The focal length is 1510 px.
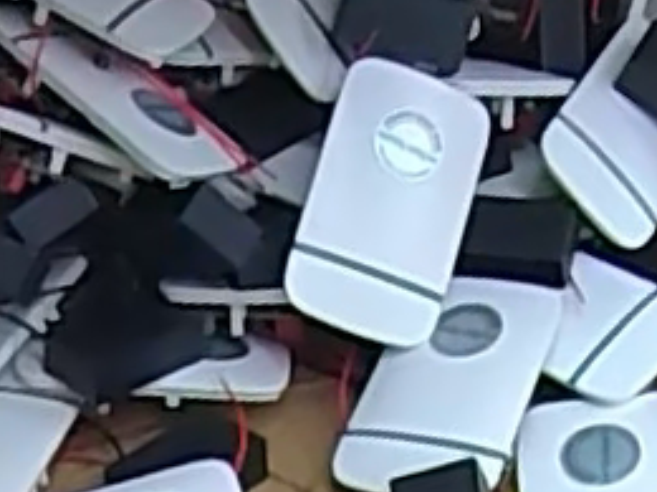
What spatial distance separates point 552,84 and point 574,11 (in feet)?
0.141

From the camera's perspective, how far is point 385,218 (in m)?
0.530

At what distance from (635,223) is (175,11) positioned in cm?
18.9

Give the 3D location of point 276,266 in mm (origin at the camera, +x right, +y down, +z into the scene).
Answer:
(-18, 7, 529)

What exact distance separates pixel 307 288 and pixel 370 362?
3.8cm

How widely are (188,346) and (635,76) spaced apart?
20.1 cm

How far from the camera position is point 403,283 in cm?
53.0

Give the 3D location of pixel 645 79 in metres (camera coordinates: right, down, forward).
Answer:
(0.123, -0.065, 0.581)

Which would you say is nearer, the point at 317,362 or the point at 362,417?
the point at 362,417

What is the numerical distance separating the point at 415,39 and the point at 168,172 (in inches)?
4.28

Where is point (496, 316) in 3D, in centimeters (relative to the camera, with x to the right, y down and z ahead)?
(5.9, 2.5, 53.4)

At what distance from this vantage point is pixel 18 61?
0.516 meters

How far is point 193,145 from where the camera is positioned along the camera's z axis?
52.1 cm

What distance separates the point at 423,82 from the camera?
21.44 inches

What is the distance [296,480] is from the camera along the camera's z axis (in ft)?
1.704

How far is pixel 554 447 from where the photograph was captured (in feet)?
1.689

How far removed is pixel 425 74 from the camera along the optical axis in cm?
54.6

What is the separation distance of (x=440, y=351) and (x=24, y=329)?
0.482 feet

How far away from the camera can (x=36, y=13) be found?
512 mm
